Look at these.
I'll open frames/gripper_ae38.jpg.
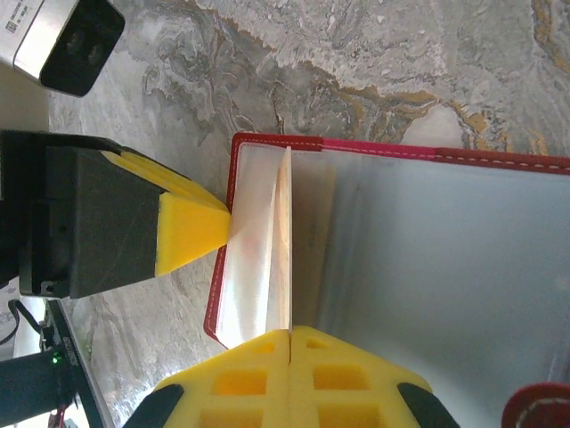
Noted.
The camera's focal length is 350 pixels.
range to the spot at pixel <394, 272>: 114 millimeters
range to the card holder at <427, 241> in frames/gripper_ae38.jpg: 106 millimeters
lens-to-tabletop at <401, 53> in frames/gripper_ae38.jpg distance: 113 millimeters
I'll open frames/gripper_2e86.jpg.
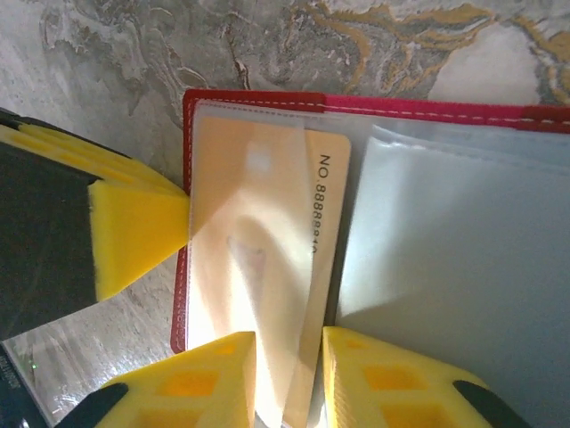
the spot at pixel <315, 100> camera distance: 92 millimeters
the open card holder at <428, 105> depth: 78 millimeters
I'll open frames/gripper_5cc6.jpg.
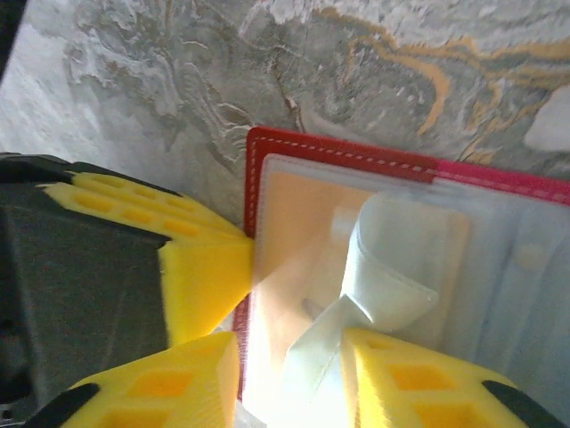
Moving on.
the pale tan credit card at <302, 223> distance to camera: 101 millimeters
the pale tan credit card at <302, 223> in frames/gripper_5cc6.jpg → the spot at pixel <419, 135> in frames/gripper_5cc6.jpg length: 39 millimeters
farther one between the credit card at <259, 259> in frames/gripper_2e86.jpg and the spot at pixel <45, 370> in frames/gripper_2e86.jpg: the spot at pixel <45, 370> in frames/gripper_2e86.jpg
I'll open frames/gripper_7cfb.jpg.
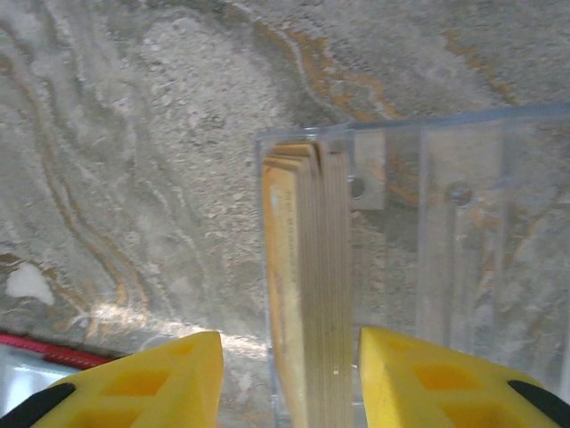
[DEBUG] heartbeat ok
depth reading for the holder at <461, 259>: 139 millimeters
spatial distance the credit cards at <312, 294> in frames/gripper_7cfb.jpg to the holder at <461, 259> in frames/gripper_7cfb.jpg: 83 millimeters
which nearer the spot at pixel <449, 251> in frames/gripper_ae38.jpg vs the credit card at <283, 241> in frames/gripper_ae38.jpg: the spot at pixel <449, 251> in frames/gripper_ae38.jpg
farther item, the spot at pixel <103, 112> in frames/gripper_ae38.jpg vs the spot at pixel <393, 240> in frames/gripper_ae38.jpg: the spot at pixel <103, 112> in frames/gripper_ae38.jpg
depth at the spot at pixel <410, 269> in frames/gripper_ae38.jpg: 110 millimeters
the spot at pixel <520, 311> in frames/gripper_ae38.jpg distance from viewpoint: 90 millimeters
